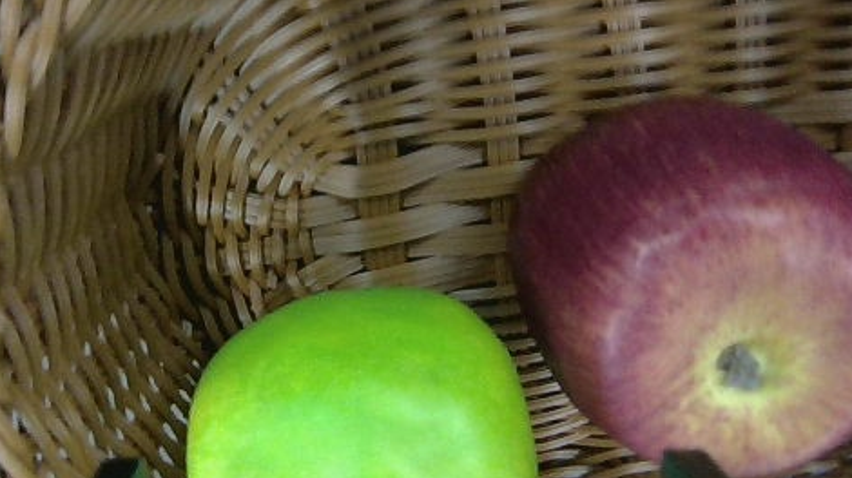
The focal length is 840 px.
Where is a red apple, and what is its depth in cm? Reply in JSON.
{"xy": [707, 270], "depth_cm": 15.7}
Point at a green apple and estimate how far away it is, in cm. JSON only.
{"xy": [361, 458], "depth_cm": 15.8}
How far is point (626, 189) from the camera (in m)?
0.17
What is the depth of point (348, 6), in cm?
19.9
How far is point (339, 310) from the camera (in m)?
0.18
